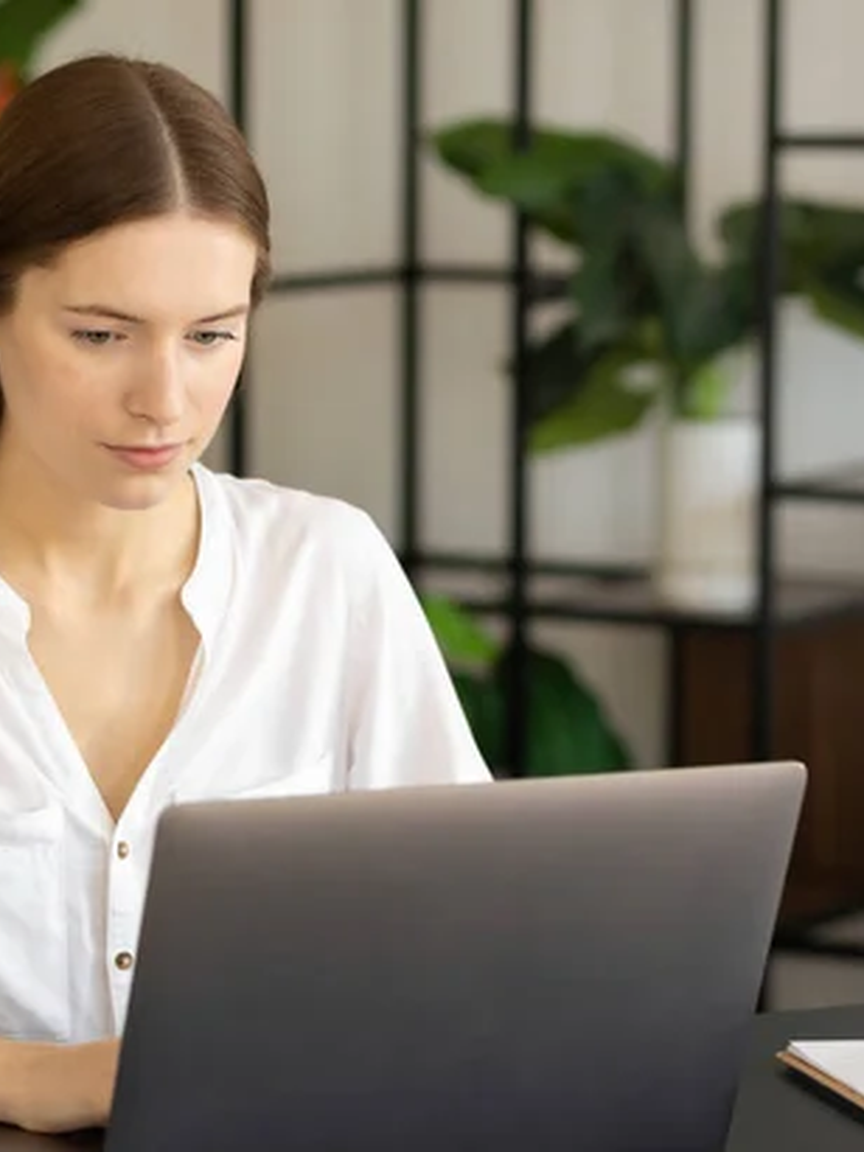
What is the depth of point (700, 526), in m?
5.21
